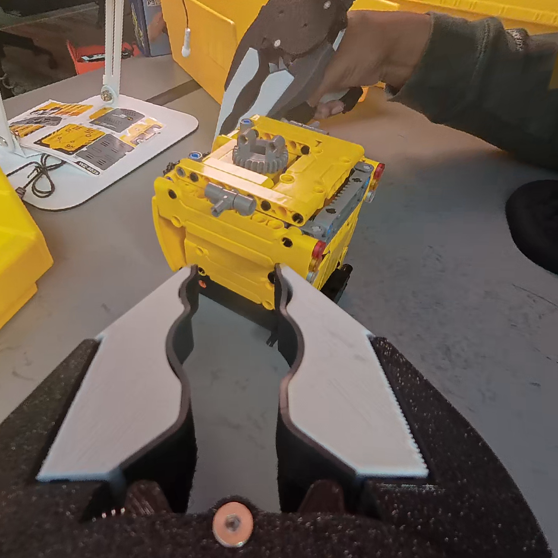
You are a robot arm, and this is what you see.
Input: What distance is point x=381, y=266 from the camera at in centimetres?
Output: 28.8 cm
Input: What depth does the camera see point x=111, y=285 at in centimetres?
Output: 24.7 cm
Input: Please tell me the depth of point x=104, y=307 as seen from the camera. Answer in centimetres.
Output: 23.3 cm
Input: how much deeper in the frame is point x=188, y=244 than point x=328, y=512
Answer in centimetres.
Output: 13.8 cm
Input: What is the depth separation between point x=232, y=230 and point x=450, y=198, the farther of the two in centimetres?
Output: 19.7 cm
